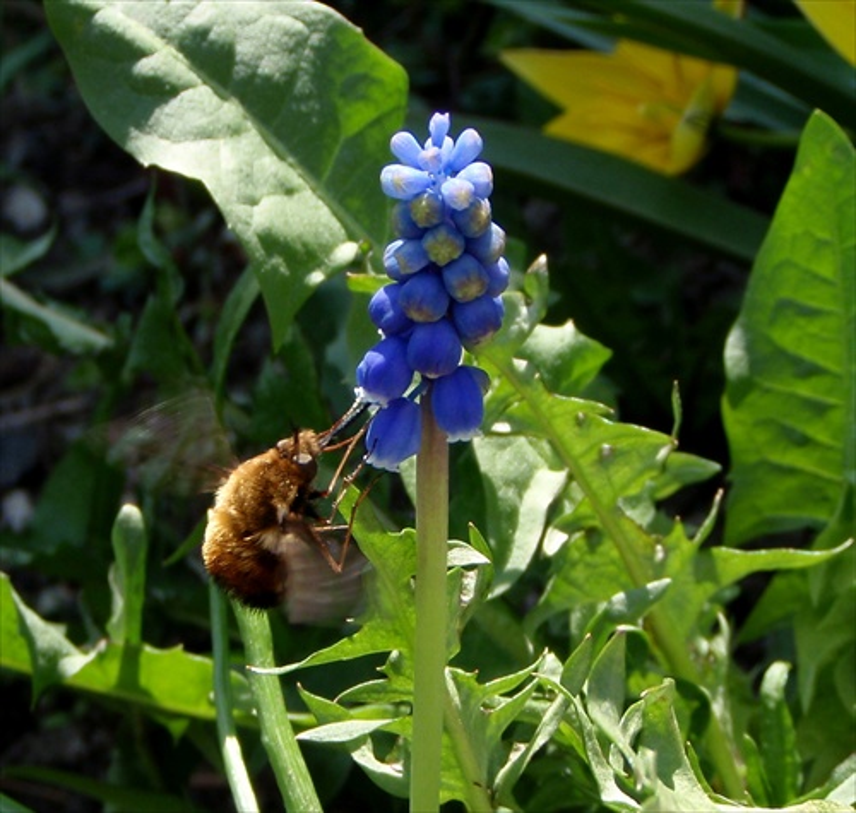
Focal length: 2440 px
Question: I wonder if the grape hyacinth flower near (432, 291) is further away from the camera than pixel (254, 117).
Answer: Nope.

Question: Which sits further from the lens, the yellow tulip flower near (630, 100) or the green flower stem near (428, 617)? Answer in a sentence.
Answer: Of the pair the green flower stem near (428, 617) and the yellow tulip flower near (630, 100), the one farther out is the yellow tulip flower.

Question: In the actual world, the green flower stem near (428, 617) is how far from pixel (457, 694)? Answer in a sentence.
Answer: The distance of the green flower stem near (428, 617) from pixel (457, 694) is about 29 mm.

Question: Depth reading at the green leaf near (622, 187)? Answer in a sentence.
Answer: From the lens, the green leaf near (622, 187) is about 309 mm away.

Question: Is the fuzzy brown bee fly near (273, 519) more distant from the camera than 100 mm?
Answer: Yep.

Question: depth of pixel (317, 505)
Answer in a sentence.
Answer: The range from the camera to pixel (317, 505) is 215 mm.

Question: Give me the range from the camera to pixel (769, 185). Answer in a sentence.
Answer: The camera sees pixel (769, 185) at a depth of 363 mm.

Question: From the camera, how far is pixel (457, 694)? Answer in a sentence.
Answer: Pixel (457, 694) appears at a camera distance of 211 mm.

